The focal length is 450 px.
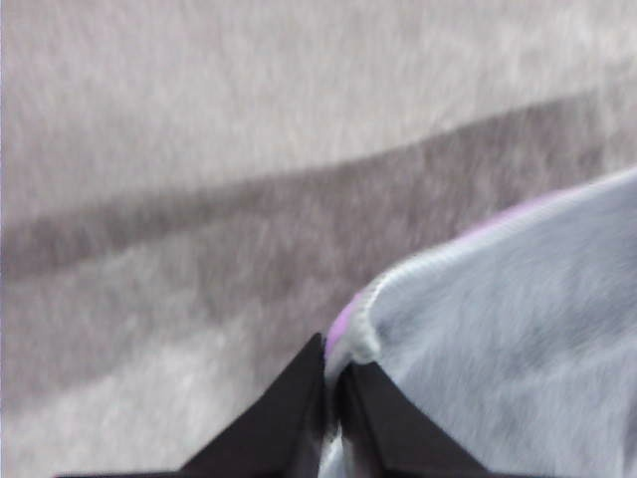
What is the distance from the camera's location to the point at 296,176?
0.157 m

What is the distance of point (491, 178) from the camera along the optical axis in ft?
0.655

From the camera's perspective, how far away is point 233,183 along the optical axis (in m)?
0.147

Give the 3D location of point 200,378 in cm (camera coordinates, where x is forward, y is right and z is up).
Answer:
(14.4, -4.2, -4.5)

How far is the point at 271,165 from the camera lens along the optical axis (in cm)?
15.3

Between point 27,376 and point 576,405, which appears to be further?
point 576,405

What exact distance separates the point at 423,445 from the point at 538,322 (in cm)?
15.9

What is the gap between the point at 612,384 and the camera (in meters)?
0.237

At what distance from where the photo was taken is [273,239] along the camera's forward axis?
6.06 inches

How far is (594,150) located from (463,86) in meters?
0.091

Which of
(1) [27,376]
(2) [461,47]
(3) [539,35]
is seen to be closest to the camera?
(1) [27,376]

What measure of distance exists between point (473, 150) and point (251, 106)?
0.324ft

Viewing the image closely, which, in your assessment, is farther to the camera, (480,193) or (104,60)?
(480,193)

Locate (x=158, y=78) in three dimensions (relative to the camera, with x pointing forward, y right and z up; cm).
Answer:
(13.6, -5.2, 4.8)

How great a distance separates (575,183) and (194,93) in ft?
0.608

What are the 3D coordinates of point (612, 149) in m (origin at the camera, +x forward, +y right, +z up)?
(0.240, 0.148, 0.047)

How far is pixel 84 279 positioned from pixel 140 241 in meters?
0.018

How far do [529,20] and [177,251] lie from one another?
0.611 ft

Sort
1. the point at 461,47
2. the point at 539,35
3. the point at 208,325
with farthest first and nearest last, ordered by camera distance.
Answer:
the point at 539,35, the point at 461,47, the point at 208,325

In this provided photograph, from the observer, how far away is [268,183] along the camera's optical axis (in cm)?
15.3

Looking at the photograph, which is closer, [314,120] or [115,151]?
[115,151]

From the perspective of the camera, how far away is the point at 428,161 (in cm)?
18.4

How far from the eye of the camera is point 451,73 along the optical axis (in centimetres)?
18.8
